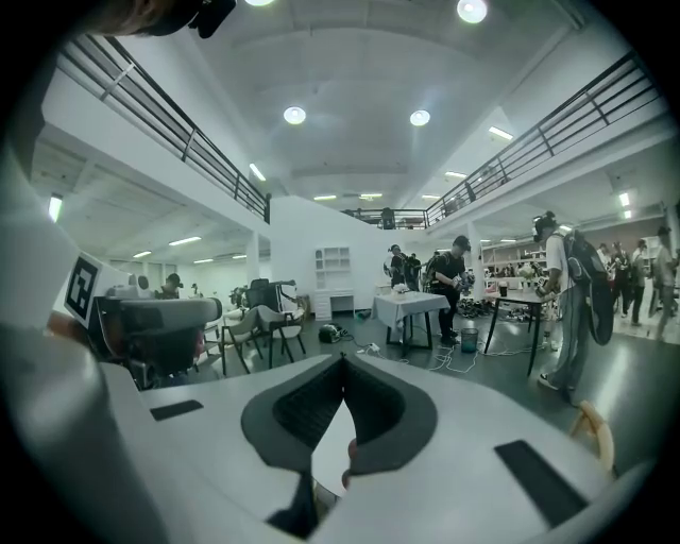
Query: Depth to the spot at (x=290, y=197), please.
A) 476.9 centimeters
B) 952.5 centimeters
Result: A
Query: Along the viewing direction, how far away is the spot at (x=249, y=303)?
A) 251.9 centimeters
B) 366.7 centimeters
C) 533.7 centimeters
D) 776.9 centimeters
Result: A
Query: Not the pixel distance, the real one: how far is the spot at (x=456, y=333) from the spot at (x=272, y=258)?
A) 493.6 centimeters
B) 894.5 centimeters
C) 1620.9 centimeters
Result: A
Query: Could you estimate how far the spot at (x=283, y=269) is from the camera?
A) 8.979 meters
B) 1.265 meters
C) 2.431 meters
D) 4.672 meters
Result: D
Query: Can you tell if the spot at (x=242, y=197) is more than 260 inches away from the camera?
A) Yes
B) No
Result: B
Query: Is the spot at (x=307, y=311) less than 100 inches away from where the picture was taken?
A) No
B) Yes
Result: A
